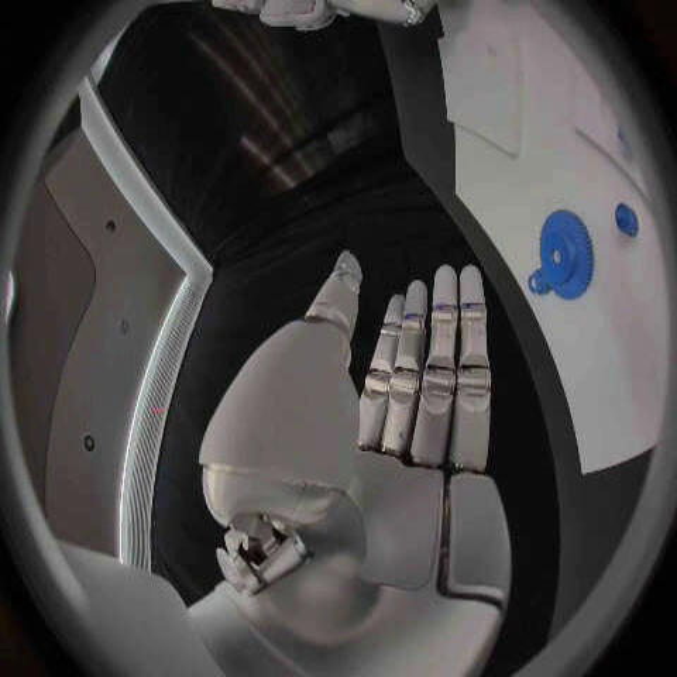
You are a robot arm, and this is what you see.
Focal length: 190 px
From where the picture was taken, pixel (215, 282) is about 1.3m away.
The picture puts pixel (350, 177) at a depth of 1.0m.
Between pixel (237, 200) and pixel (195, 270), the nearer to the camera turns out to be pixel (237, 200).
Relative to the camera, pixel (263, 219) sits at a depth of 1.2m.
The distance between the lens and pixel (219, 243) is 1.2m.
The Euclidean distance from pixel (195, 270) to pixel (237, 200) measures 0.6m.
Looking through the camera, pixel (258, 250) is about 1.2m away.
